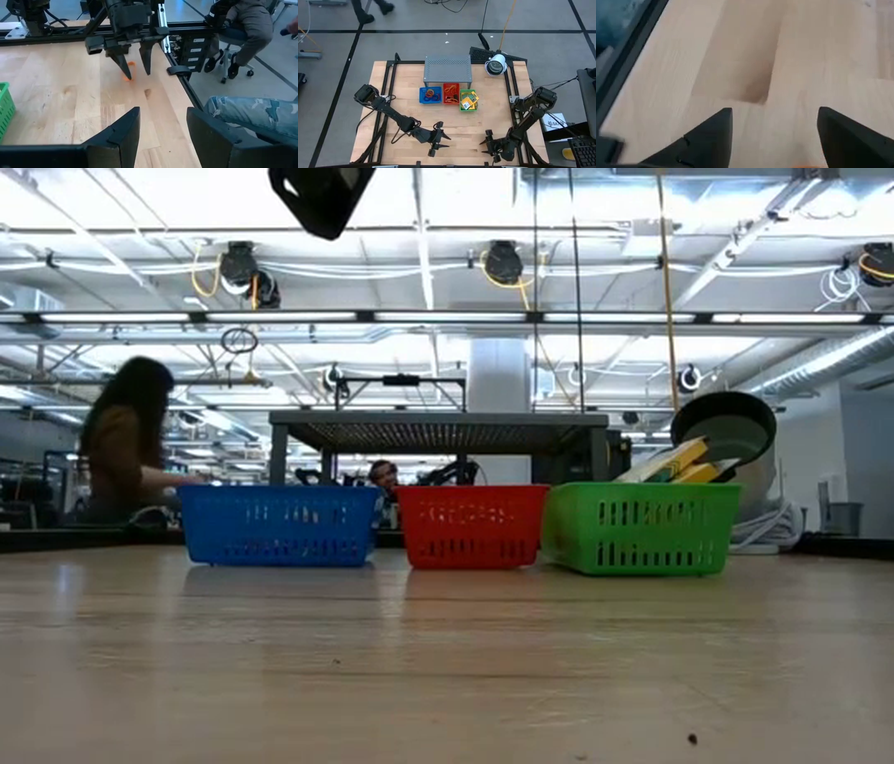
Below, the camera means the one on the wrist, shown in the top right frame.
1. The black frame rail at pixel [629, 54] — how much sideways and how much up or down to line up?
Shift it 97 millimeters to the left and 13 millimeters up.
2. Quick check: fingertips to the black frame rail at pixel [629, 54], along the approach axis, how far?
Estimated 62 millimeters.
